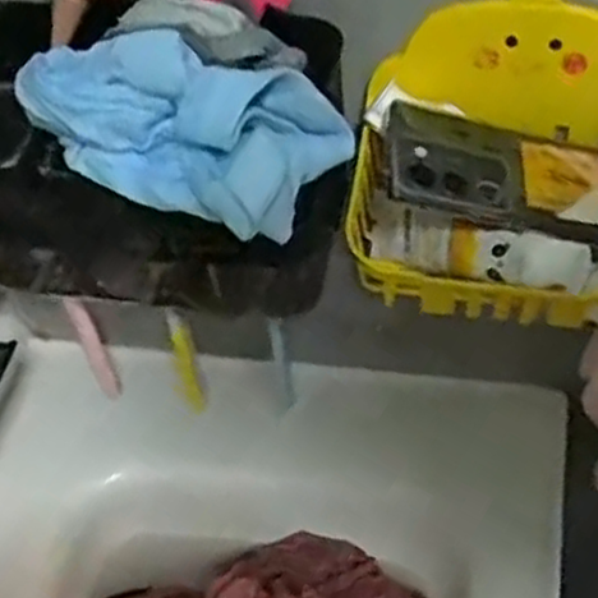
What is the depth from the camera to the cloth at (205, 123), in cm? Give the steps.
Edge pixels: (27, 62), (336, 169)
Physical span across the line of sight ≈ 16.1 cm
Span in the image = √((336 - 27)² + (169 - 62)²) = 327 px
Focal length ≈ 940 px
Distance from the camera = focal length · physical span / span in the image = 940 · 16.1 / 327 = 46.3 cm
